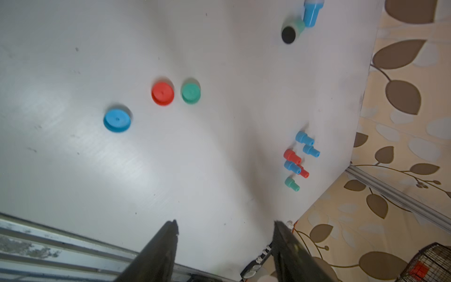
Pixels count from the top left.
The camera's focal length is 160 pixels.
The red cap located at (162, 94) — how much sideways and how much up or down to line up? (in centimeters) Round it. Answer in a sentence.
The offset is 8 centimetres to the left and 5 centimetres up.
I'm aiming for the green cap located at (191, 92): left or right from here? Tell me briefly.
left
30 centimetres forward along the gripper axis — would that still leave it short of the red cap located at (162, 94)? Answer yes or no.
No.
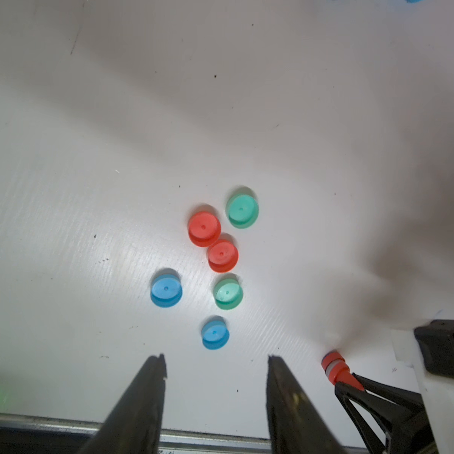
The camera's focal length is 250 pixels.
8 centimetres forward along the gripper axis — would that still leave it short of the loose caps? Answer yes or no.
Yes.
